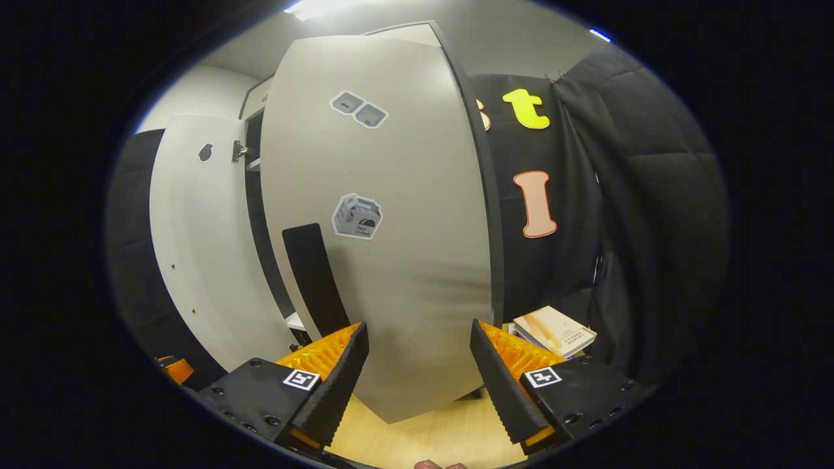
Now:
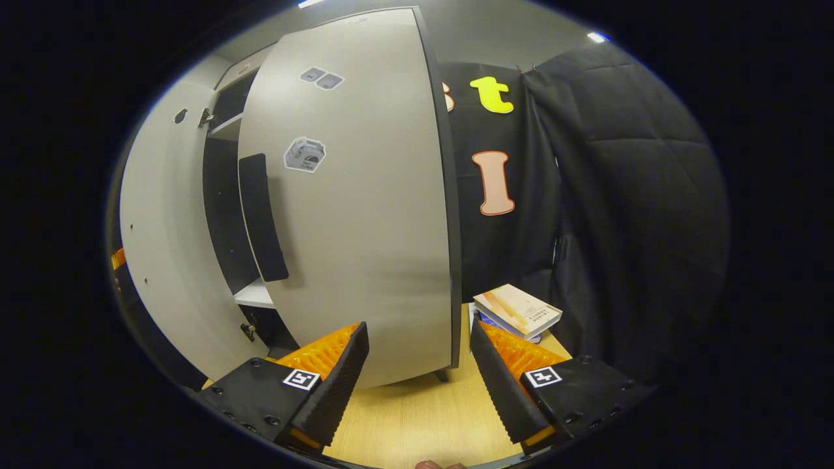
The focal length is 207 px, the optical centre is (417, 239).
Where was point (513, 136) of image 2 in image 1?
[552, 153]
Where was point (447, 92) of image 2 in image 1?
[482, 110]
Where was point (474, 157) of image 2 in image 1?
[515, 179]
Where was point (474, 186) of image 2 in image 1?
[516, 208]
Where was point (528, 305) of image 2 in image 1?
[565, 328]
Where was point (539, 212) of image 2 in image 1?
[580, 232]
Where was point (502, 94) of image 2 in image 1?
[536, 107]
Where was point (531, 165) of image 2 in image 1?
[572, 184]
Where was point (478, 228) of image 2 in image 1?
[520, 249]
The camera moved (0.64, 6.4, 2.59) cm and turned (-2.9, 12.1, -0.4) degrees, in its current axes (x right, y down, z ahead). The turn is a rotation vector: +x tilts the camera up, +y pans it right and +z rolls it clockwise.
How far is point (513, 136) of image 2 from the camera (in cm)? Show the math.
In image 1: (552, 153)
Lens distortion: too large to triangulate
Depth by eye ≈ 75.8 cm
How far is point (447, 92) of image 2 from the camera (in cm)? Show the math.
In image 1: (482, 110)
Lens distortion: too large to triangulate
Depth by eye ≈ 70.0 cm
